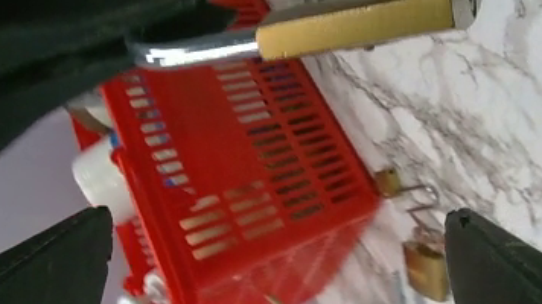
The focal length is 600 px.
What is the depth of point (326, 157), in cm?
62.6
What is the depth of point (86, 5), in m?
0.19
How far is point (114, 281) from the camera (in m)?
0.83
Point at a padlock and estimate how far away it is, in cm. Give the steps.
Pixel: (427, 271)
Edges: (422, 242), (430, 300)
Apparent span = √((430 - 422)² + (300 - 242)²) = 59 px
Physical span ≈ 5.5 cm
Depth = focal length · physical span / apparent span = 600 · 5.5 / 59 = 55.9 cm
